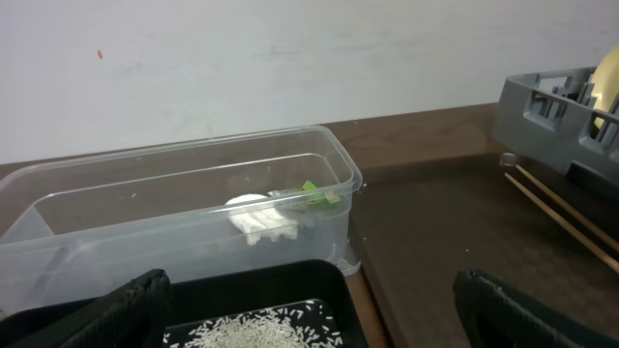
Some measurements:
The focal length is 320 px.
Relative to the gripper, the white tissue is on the left.
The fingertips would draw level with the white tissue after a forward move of 5.7 inches.
